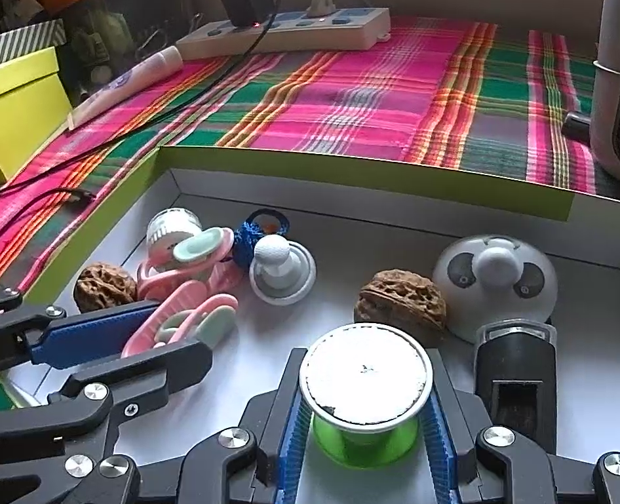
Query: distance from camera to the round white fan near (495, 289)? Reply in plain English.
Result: The round white fan near (495, 289) sits 4.8 inches from the camera.
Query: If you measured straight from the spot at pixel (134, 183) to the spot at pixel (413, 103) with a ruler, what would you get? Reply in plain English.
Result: The distance from the spot at pixel (134, 183) to the spot at pixel (413, 103) is 7.2 inches.
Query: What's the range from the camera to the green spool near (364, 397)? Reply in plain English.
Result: In camera coordinates, the green spool near (364, 397) has a depth of 3.6 inches.
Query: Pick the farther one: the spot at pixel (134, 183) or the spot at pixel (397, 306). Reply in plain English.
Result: Of the spot at pixel (134, 183) and the spot at pixel (397, 306), the one farther from the camera is the spot at pixel (134, 183).
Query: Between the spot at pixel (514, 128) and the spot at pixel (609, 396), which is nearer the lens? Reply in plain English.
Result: Depth-wise, of the spot at pixel (609, 396) and the spot at pixel (514, 128), the nearer is the spot at pixel (609, 396).
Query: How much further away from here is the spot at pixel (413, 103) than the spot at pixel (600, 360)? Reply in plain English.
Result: With the spot at pixel (600, 360) set to zero depth, the spot at pixel (413, 103) sits at 5.6 inches.
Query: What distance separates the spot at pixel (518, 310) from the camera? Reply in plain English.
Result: The depth of the spot at pixel (518, 310) is 4.6 inches.
